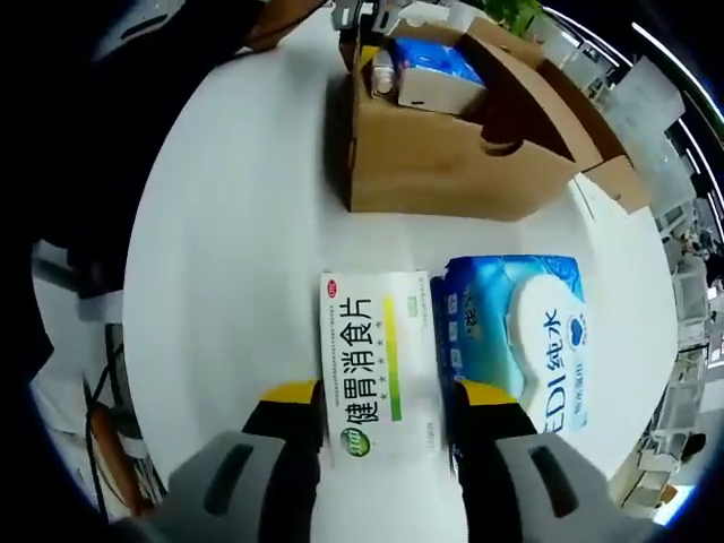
[INFO] depth reading for the blue wet-wipe pack at (520, 339): 10.0 centimetres
[INFO] straight-line distance the surface at (316, 272) to the blue wet-wipe pack at (520, 339): 13.2 centimetres
[INFO] the surface at (491, 273) z-depth: 12.0 centimetres
[INFO] distance between the open cardboard shoe box at (436, 164) and the white medicine box at (373, 362): 11.7 centimetres
[INFO] the white medicine box at (373, 362) distance to camera: 12.3 centimetres
[INFO] closer one (the surface at (316, 272), the open cardboard shoe box at (436, 164)): the open cardboard shoe box at (436, 164)
[INFO] lens-to-surface at (511, 272) distance: 12.0 centimetres
